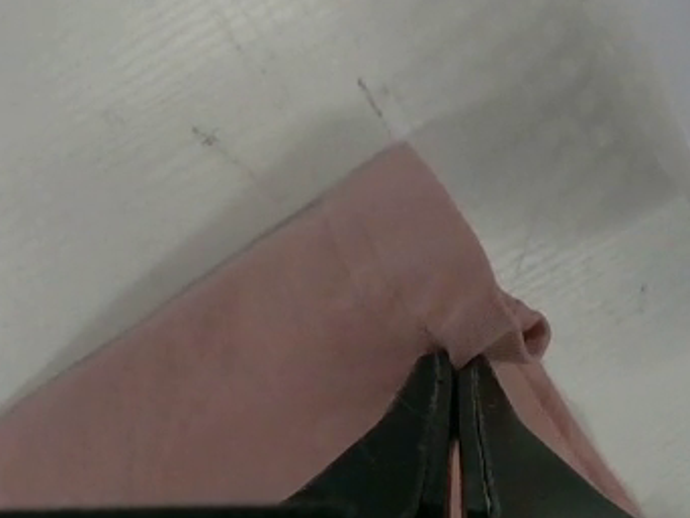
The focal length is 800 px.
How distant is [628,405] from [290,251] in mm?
118

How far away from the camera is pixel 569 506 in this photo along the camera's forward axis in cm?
7.8

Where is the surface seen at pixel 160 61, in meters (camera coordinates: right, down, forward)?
(-0.045, -0.049, 0.208)

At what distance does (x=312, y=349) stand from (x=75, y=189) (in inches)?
2.93

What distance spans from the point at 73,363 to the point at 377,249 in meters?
0.09

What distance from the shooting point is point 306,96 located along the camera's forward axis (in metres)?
0.21

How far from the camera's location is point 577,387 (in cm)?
23.4

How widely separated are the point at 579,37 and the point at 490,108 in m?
0.03

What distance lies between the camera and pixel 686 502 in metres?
0.25

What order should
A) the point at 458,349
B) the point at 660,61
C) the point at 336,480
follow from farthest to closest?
the point at 458,349 → the point at 660,61 → the point at 336,480

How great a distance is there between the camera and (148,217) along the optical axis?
0.21 m

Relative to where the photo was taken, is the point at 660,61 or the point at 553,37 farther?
the point at 553,37

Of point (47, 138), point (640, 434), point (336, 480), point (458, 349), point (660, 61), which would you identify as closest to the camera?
point (336, 480)

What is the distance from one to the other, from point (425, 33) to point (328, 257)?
0.07m

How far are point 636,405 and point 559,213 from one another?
0.220 ft

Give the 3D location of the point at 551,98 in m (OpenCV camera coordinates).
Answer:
(0.057, -0.045, 0.216)

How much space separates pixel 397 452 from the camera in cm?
9.6

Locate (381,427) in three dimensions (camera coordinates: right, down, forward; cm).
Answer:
(0.5, 2.2, 10.6)

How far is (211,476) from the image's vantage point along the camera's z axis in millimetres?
203

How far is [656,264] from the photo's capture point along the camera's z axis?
228 mm

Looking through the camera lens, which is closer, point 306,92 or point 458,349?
point 458,349

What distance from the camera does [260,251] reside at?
0.21 m

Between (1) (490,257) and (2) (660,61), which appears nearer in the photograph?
(2) (660,61)
